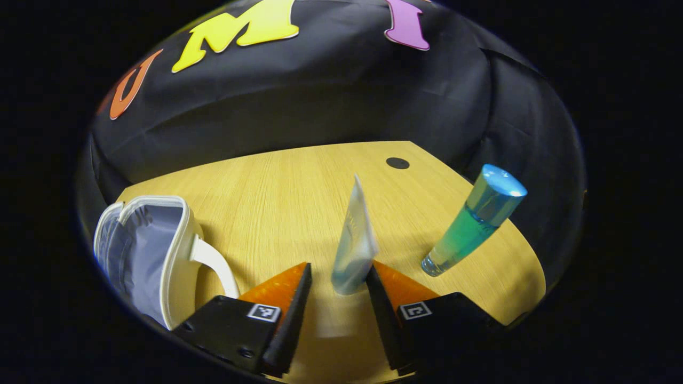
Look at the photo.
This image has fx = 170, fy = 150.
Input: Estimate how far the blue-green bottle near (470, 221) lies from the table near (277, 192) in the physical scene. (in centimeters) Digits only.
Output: 28
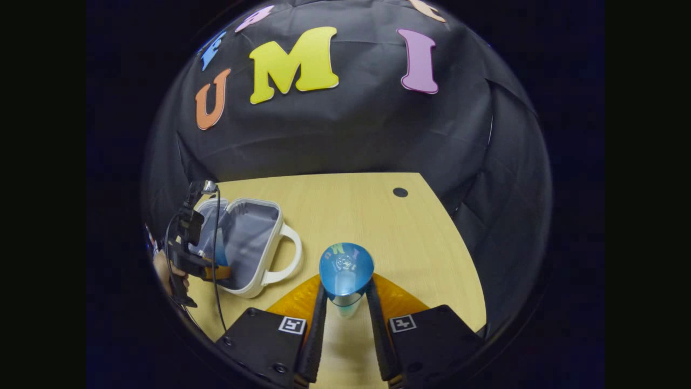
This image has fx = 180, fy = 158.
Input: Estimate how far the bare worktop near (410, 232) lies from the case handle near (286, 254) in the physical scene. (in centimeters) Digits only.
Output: 34
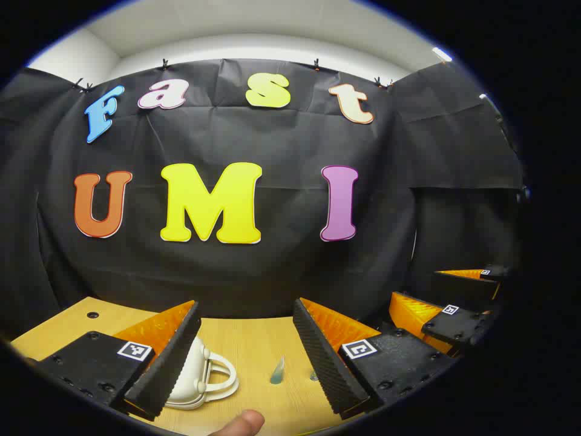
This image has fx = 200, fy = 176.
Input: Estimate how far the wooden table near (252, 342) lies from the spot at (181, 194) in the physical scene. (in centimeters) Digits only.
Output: 60
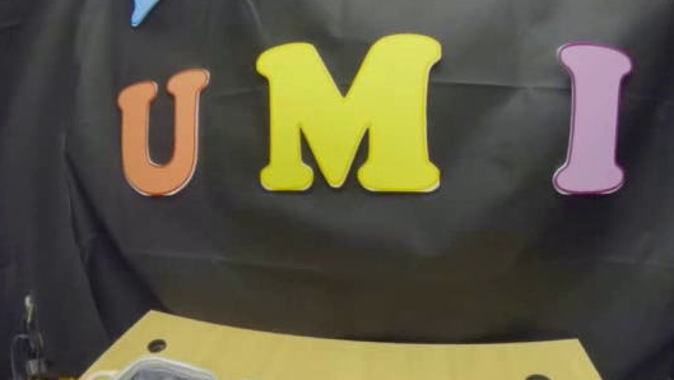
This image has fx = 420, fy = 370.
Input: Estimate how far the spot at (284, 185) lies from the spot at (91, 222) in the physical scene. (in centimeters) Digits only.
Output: 69
